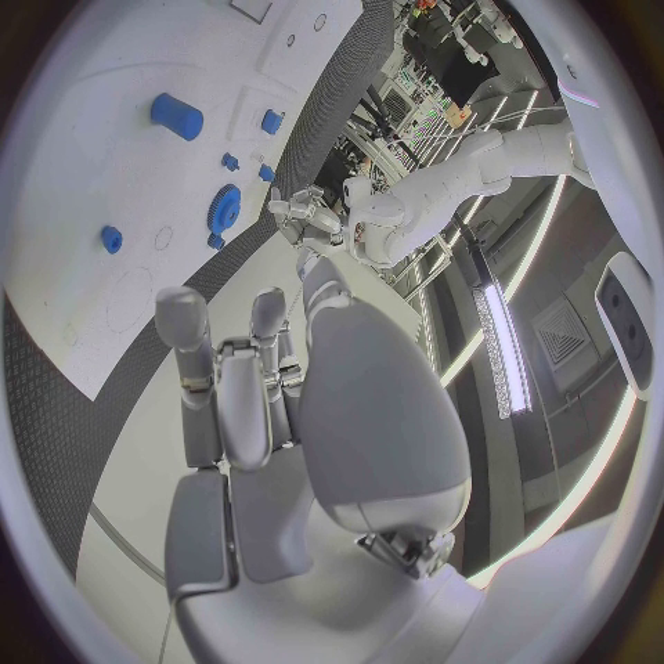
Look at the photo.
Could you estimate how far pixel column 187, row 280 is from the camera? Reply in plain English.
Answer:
In camera coordinates, pixel column 187, row 280 has a depth of 24.9 cm.
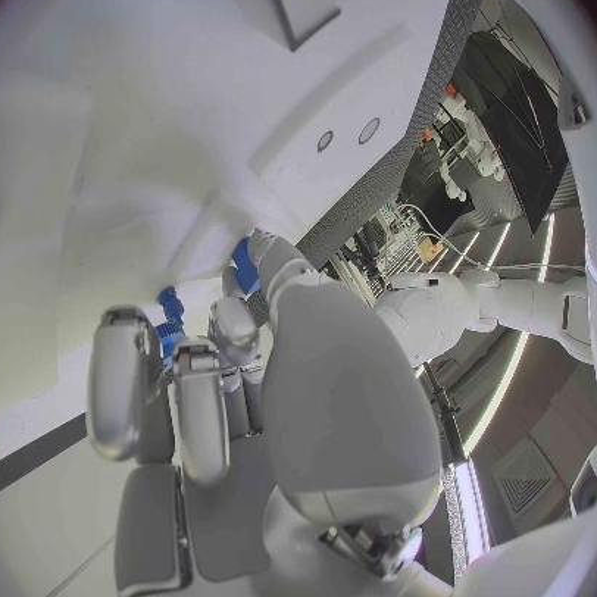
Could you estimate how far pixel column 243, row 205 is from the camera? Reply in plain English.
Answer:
In camera coordinates, pixel column 243, row 205 has a depth of 11.3 cm.
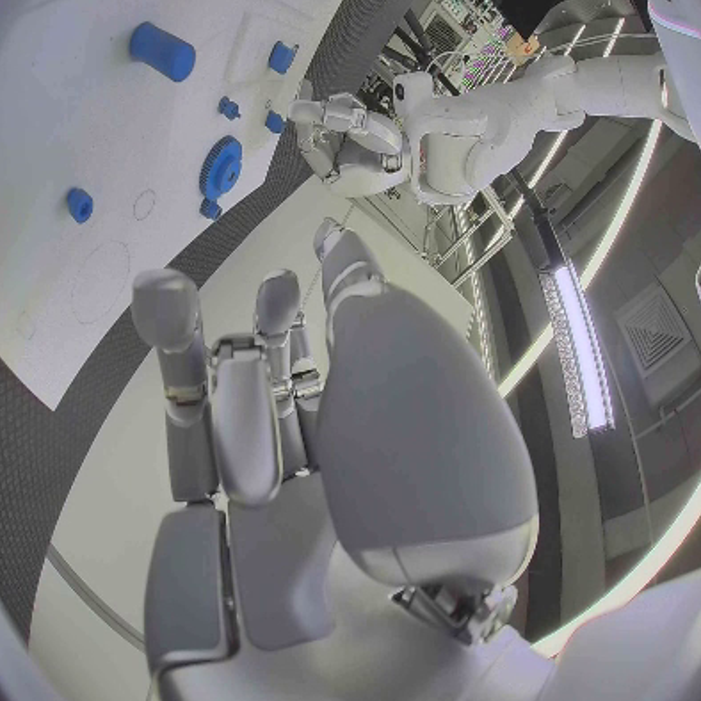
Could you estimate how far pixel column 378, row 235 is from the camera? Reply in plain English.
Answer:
In camera coordinates, pixel column 378, row 235 has a depth of 118.6 cm.
